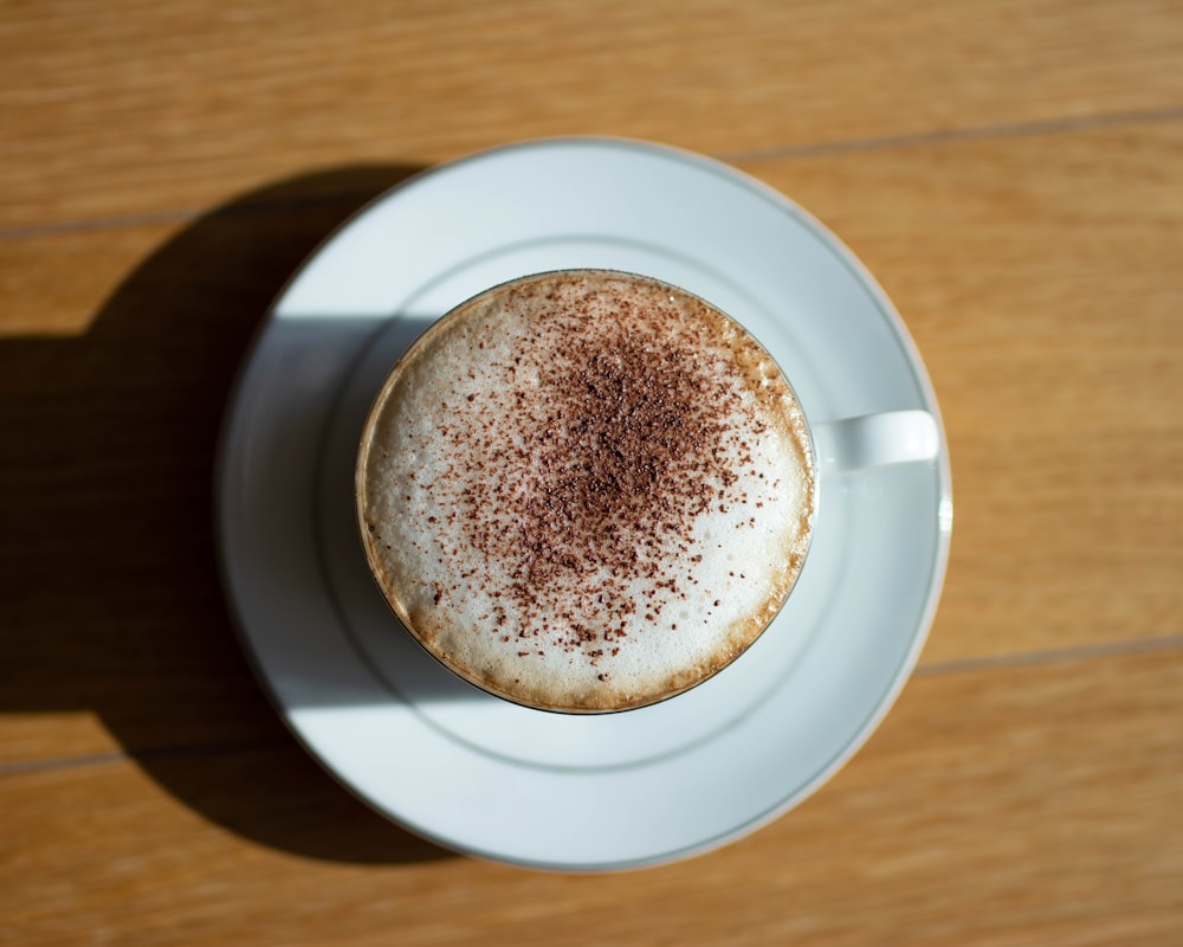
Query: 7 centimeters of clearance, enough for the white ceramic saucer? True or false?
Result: False
